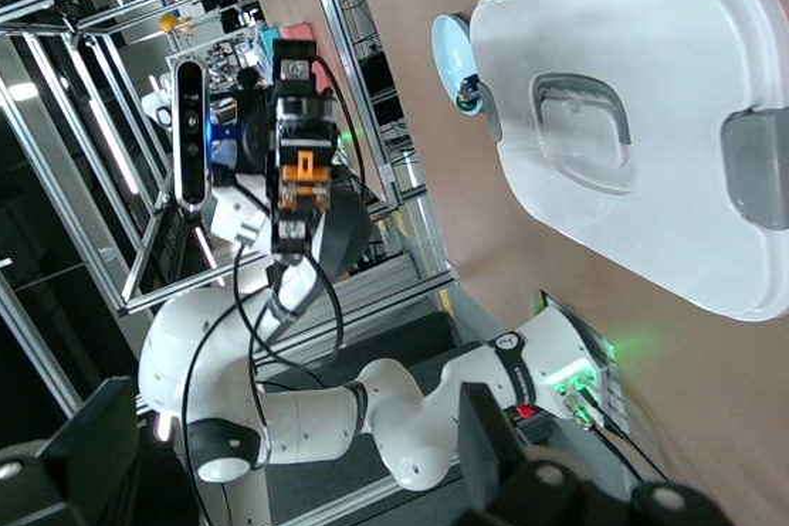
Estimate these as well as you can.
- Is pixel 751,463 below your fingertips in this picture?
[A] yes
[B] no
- A
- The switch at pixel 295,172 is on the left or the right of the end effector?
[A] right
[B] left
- B
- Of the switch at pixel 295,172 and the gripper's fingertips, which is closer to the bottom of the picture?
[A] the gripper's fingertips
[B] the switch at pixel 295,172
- A
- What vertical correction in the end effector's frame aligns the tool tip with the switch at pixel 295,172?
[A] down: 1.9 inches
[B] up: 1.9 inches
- B
